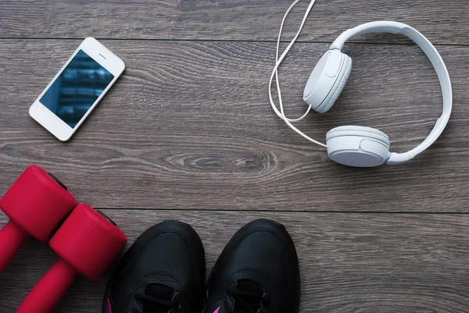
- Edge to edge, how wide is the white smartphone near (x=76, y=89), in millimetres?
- 59 millimeters
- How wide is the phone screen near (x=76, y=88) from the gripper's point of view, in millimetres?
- 52 millimeters
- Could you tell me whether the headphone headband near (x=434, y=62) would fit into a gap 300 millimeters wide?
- yes
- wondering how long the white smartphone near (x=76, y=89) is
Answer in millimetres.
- 117 millimeters
